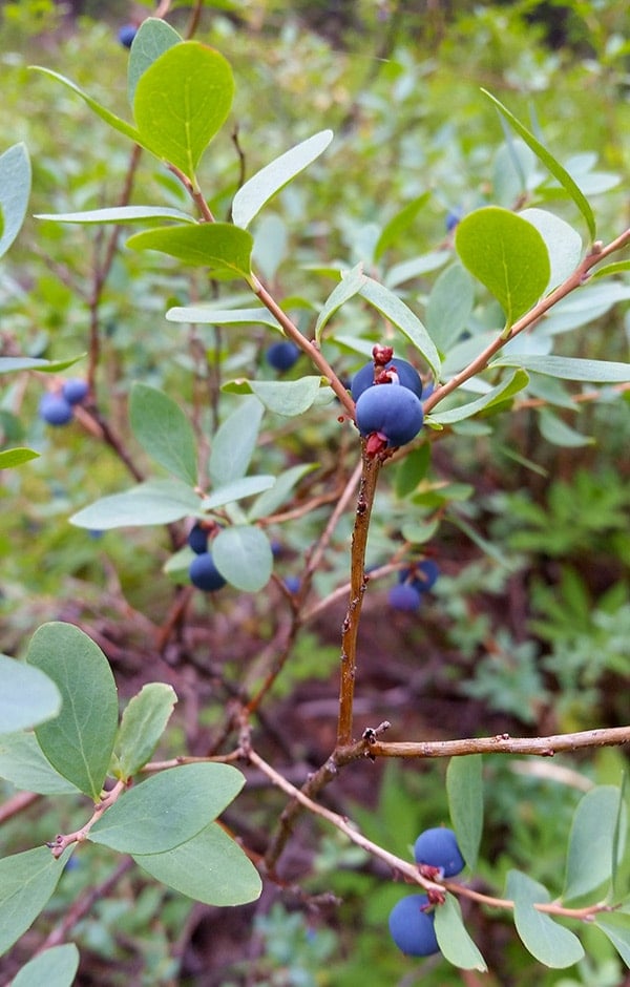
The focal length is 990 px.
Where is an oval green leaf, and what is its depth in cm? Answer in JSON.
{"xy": [504, 257], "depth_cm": 11.6}
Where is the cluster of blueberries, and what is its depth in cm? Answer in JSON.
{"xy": [419, 906], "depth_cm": 13.8}
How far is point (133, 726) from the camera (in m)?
0.138
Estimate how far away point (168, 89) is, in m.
0.114
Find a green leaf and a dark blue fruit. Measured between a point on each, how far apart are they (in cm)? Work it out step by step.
Green leaf: pixel (79, 706), depth: about 12.7 cm
Dark blue fruit: pixel (403, 378), depth: about 13.0 cm
Offset in the image plane: about 5.9 cm
Depth offset = 13.0 - 12.7 = 0.3 cm
Straight-line distance = sqrt(offset in the image plane^2 + depth offset^2) = sqrt(5.9^2 + 0.3^2) = 5.9 cm
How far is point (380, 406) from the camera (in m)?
0.115
